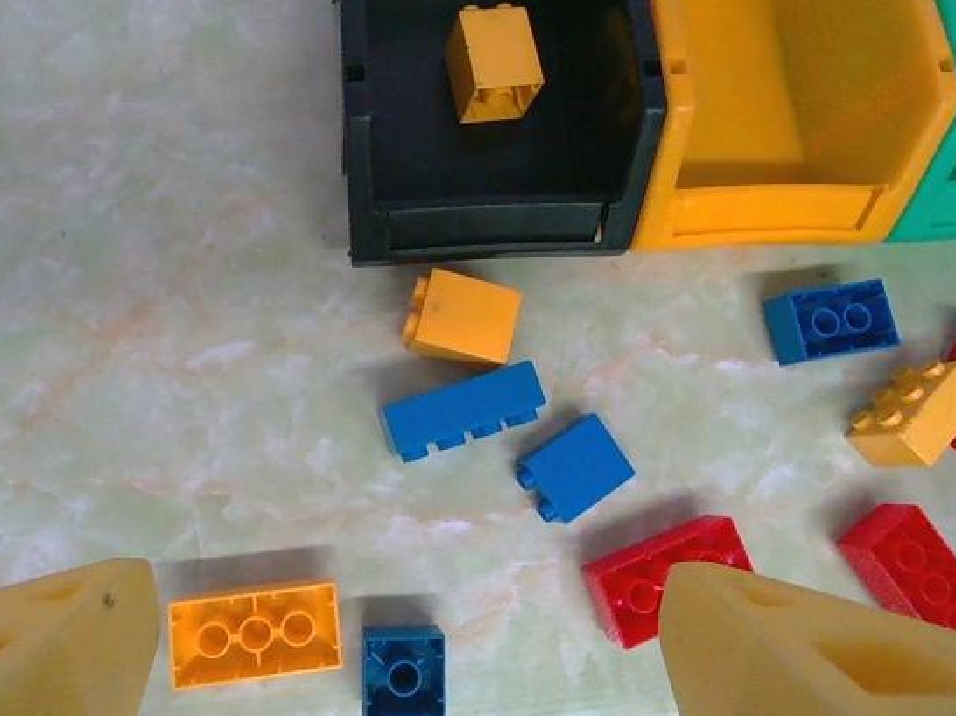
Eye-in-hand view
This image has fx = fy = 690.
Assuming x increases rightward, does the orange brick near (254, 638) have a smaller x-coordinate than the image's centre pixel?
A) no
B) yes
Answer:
B) yes
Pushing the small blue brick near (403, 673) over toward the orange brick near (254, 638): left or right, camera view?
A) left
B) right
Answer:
A) left
